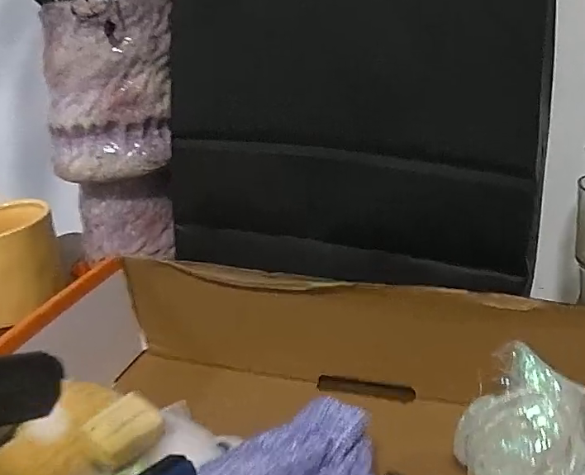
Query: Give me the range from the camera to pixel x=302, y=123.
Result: It's about 15.4 inches away.
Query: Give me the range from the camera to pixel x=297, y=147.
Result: It's about 15.7 inches away.
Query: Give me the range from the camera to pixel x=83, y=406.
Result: It's about 10.3 inches away.
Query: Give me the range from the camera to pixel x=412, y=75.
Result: It's about 13.7 inches away.
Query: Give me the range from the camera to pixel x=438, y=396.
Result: It's about 13.4 inches away.
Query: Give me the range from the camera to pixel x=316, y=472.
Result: It's about 9.3 inches away.
